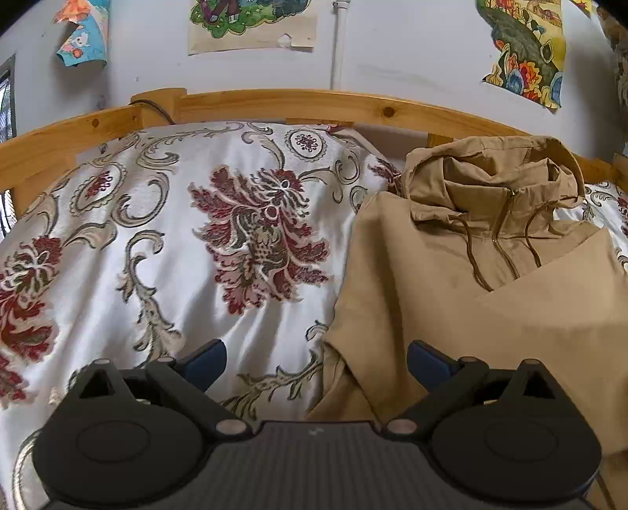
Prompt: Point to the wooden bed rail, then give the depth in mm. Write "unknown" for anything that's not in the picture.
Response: 274,102, 437 millimeters

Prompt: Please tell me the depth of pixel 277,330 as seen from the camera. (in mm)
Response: 239 millimeters

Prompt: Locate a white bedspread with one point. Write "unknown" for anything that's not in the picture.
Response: 176,243

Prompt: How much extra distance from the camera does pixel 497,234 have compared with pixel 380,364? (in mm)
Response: 135 millimeters

